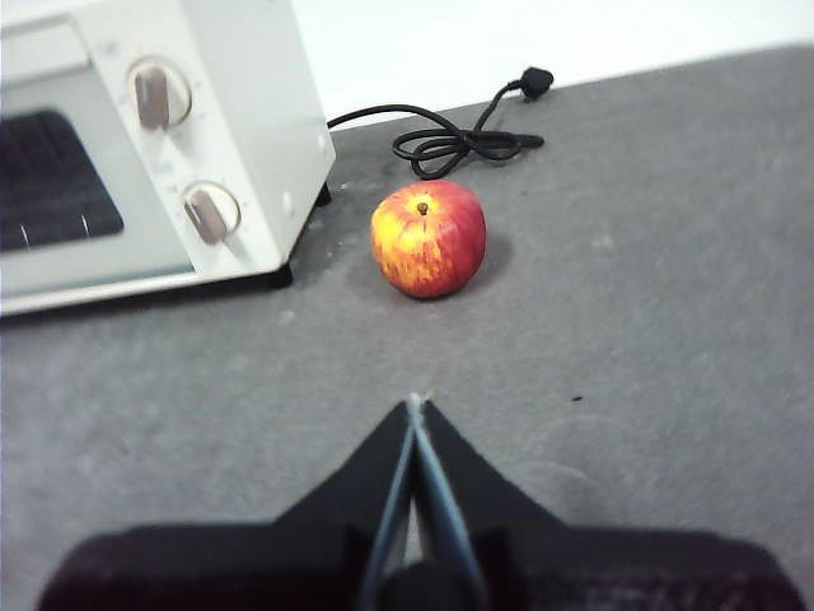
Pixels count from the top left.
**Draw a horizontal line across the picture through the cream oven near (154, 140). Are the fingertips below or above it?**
below

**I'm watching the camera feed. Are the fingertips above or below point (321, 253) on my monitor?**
below

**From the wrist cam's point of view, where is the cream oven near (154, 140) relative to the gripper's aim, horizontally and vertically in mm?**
159mm left, then 38mm up

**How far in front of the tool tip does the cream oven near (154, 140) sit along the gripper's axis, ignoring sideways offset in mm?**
248mm

